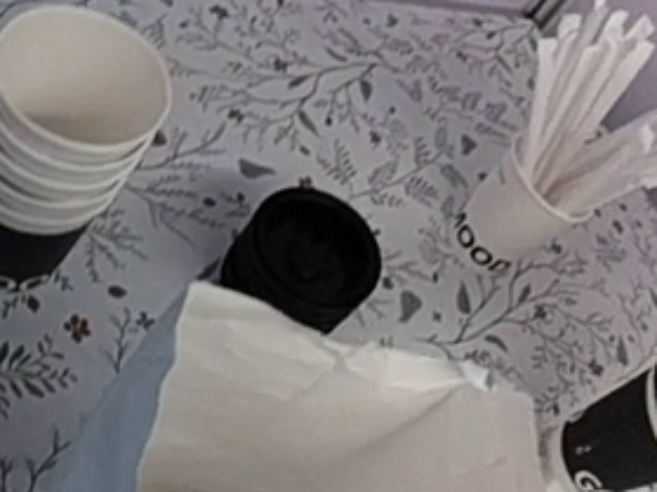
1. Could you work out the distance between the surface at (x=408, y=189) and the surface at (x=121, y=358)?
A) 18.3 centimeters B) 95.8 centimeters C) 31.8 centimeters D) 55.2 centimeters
C) 31.8 centimeters
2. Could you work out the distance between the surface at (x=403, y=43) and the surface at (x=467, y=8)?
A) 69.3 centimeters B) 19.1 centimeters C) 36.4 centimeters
B) 19.1 centimeters
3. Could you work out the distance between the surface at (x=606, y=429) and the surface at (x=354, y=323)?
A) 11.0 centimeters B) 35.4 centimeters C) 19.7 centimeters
C) 19.7 centimeters
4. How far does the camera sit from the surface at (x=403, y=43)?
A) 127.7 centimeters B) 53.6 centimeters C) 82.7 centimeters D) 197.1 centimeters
C) 82.7 centimeters
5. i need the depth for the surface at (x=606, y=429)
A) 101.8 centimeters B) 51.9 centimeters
B) 51.9 centimeters
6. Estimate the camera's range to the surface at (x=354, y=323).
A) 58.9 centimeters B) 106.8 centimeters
A) 58.9 centimeters
